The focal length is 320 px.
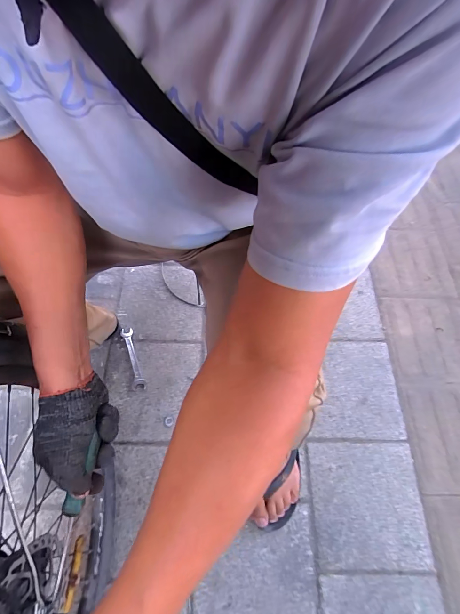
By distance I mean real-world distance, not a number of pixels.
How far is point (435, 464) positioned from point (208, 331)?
0.687 m

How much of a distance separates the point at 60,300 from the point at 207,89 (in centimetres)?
29.0

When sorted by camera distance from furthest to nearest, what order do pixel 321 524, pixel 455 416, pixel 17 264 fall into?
pixel 455 416, pixel 321 524, pixel 17 264

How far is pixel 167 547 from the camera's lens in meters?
0.215

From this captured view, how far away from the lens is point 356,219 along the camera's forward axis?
0.173m

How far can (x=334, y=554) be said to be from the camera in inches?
25.93

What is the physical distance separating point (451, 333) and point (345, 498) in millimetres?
515

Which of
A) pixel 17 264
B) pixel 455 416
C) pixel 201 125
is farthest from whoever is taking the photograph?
pixel 455 416

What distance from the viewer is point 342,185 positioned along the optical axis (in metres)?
0.167

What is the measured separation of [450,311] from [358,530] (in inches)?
24.52

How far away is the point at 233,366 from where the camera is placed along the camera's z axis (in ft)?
0.788

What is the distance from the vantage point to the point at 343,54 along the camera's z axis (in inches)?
5.68

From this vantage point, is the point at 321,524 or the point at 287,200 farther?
the point at 321,524

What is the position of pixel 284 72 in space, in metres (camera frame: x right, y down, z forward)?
(0.027, -0.117, 0.158)

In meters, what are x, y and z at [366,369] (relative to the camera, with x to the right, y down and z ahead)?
(0.361, 0.165, 0.837)

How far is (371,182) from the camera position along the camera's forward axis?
16.3cm

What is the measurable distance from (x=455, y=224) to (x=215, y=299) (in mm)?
1041

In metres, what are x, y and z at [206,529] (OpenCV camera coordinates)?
(-0.016, 0.152, 0.217)

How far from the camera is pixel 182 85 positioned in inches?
7.42

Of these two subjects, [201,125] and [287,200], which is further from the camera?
[201,125]

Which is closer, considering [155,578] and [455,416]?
[155,578]

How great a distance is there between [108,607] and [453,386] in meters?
0.868

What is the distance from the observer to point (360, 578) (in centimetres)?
64.3
